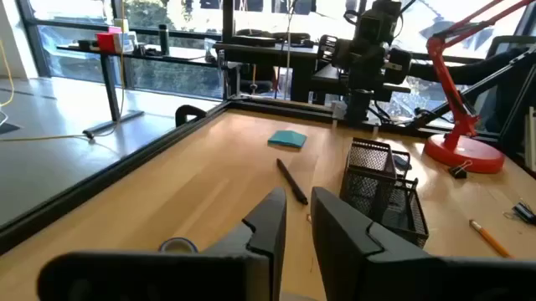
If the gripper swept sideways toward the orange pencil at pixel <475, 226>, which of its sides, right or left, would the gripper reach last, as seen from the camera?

Right.

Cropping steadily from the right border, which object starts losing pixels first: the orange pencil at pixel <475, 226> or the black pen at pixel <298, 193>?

The orange pencil.

